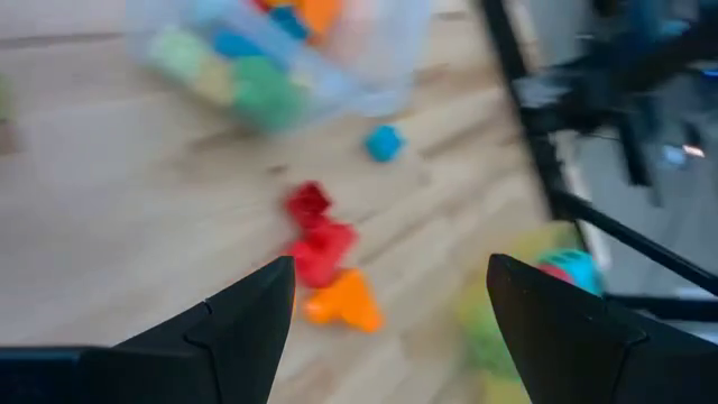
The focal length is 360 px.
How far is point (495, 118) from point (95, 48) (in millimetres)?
535

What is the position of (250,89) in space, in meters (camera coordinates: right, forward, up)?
(-0.087, 0.285, 0.091)

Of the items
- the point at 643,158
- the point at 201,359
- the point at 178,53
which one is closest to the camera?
the point at 201,359

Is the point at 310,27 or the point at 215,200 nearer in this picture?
the point at 215,200

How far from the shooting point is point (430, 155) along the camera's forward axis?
1.589 ft

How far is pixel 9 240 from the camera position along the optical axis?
0.735 feet

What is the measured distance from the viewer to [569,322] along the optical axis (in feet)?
0.23

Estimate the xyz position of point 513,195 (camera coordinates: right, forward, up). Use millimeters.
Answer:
(250, 599, 16)

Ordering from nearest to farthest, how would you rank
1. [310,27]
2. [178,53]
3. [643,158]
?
[178,53]
[310,27]
[643,158]

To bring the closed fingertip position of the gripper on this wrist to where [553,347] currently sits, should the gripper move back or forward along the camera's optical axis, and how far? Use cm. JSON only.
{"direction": "back", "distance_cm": 3.4}

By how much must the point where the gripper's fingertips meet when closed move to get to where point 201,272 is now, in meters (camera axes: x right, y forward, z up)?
(-0.138, 0.180, -0.034)

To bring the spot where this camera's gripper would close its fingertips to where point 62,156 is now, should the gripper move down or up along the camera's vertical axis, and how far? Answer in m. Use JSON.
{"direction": "up", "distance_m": 0.053}

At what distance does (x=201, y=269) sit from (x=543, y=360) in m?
0.27

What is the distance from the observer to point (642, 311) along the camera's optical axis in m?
0.62

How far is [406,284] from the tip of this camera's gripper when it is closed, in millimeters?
325

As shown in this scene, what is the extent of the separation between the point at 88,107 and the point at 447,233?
1.302 ft

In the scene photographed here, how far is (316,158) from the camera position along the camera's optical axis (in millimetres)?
373

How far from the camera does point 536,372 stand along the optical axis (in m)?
0.08

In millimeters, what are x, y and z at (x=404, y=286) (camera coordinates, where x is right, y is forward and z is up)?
(49, 421, -94)

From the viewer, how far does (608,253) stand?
2.579 feet

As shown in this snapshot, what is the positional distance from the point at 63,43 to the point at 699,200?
467.6cm

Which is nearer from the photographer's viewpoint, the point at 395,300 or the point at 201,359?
the point at 201,359

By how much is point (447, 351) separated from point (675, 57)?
1.513 ft

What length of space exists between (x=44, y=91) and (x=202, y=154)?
10.7 centimetres

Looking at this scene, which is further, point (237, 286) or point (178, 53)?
point (178, 53)

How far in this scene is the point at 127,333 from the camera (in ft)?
0.83

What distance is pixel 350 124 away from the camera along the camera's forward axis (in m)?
0.41
